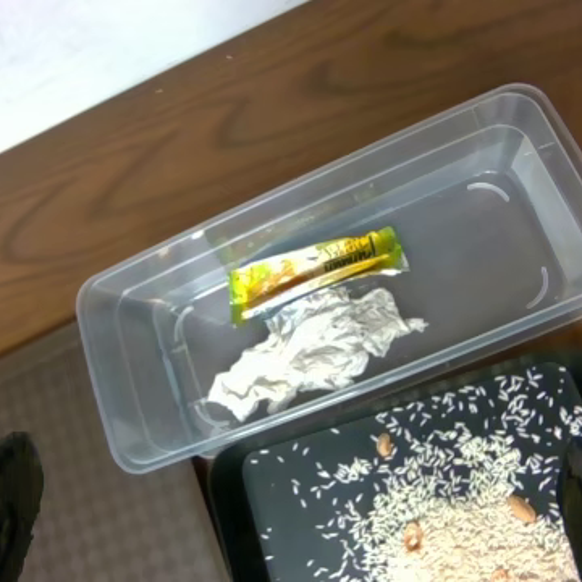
In this wrist-cam shot, is the black tray @ (573, 369) on the left or the right side of the fingers?
[1] right
[2] left
Answer: [1] right
Is the black tray @ (573, 369) still farther away than 10 cm along the line the tool tip is pointing?
[1] Yes
[2] No
Answer: [1] Yes
